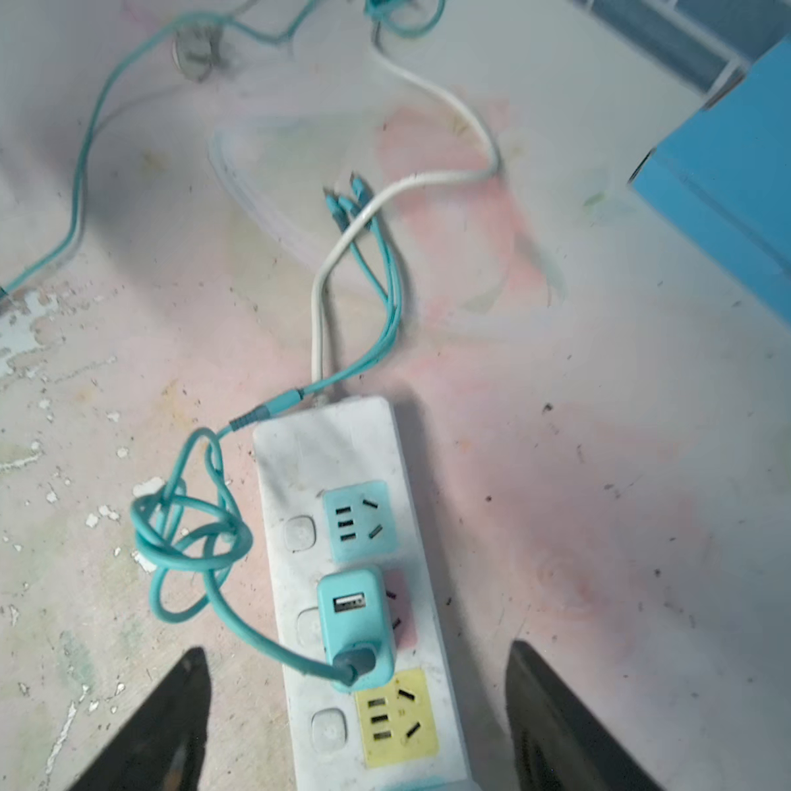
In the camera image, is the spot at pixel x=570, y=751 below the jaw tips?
yes
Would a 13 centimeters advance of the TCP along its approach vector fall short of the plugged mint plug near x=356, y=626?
no
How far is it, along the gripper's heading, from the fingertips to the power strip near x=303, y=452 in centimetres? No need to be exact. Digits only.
14
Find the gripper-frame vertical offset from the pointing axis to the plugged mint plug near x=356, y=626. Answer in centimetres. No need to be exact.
6 down
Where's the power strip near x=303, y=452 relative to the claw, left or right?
left
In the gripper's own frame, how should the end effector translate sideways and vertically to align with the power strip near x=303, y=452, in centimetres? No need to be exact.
3 left / 4 down
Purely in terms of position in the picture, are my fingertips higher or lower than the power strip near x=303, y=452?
lower
